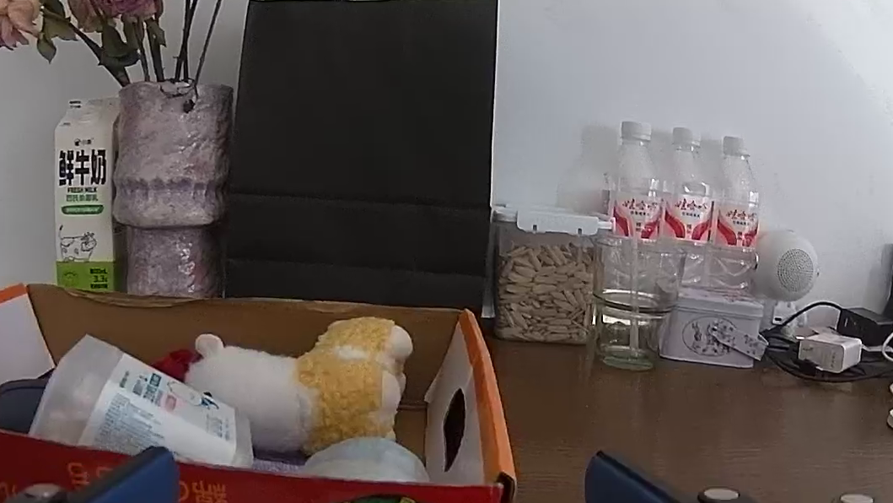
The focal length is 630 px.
To stop the jar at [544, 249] from being pushed sideways into the plastic bottle at [109, 402], which side of the jar should a stopper go on, left or right, as the camera sees it?
Answer:
left
In the camera image, which way should you move to go from the plastic bottle at [109, 402] toward the plush toy, left or right?
Answer:
right
When handing tools across in bottom-to-top image order, which of the plastic bottle at [109, 402] or the jar passes over first?
Answer:
the plastic bottle
In a re-render with exponential distance fog, which would show weaker contrast, the plush toy or the plastic bottle at [109, 402]?
Answer:
the plush toy
If a photographer sorted just the plush toy and the plastic bottle at [109, 402] into near and far layers, would the plush toy go in the background or the foreground?
Answer:
the background
Taking error as where the robot ended minus where it should be, in image x increasing rightward: if it should be at the jar but ended at the plush toy, is the error positive or negative?
Answer:
negative
